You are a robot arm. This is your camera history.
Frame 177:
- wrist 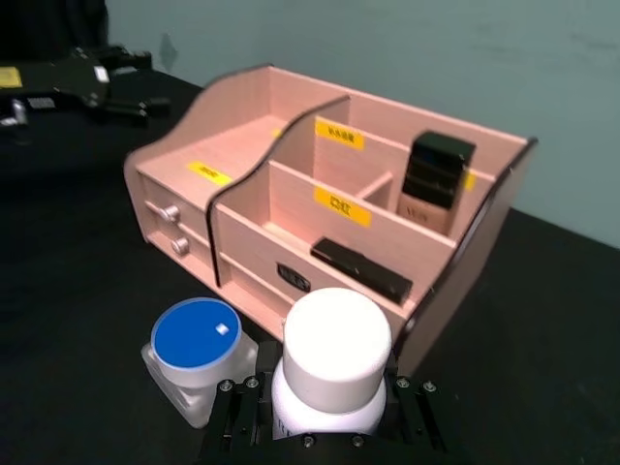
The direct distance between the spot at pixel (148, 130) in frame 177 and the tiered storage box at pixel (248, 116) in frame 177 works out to 26cm.
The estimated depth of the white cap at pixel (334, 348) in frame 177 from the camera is 12cm.
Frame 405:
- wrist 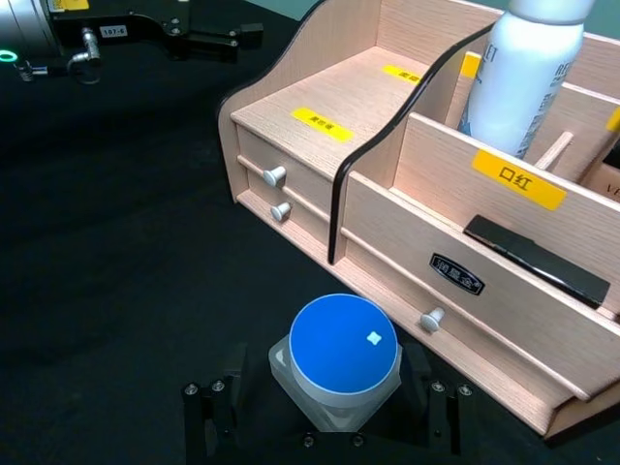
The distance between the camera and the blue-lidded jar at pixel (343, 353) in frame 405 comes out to 18cm.
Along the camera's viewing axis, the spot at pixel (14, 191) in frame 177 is 45cm out.
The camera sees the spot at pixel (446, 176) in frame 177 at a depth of 25cm.
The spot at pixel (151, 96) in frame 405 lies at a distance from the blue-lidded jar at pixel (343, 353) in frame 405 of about 41cm.
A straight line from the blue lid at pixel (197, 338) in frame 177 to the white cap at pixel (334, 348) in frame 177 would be 14cm long.
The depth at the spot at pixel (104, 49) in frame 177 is 39cm.
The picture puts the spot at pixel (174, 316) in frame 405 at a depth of 26cm.
